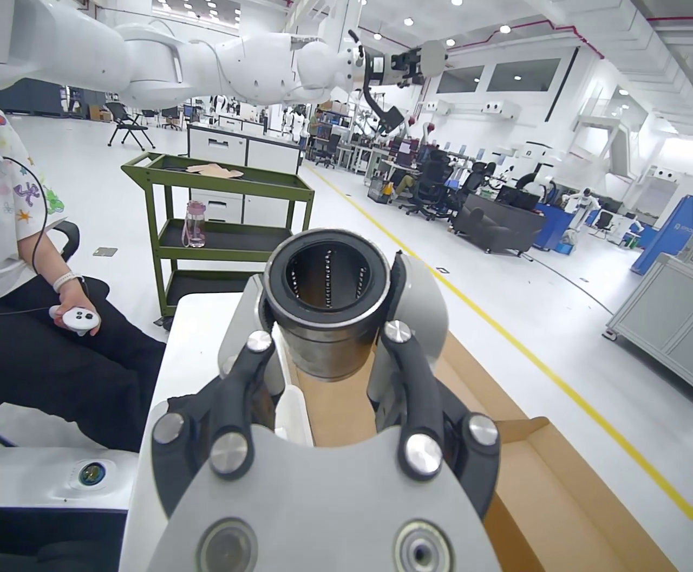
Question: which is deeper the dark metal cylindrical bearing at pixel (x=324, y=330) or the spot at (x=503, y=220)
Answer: spot at (x=503, y=220)

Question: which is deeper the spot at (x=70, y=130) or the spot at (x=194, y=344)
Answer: spot at (x=70, y=130)

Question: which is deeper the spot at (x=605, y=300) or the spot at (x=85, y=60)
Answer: spot at (x=605, y=300)

